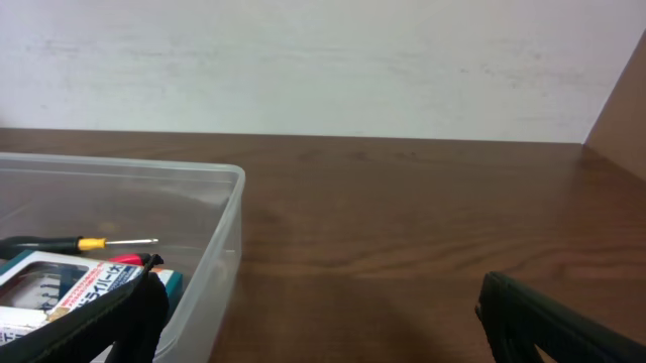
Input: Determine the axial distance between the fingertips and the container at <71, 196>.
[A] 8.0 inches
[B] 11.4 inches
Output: A
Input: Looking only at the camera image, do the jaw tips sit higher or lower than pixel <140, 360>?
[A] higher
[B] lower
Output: A
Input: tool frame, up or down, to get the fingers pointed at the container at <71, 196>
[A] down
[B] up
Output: A
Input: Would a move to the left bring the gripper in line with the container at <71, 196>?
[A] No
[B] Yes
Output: B
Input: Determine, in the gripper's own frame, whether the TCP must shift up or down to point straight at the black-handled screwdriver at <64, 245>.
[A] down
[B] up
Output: A
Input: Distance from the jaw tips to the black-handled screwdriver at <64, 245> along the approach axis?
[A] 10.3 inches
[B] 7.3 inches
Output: B
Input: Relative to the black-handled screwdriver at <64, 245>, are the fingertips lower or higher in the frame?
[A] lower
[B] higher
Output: A
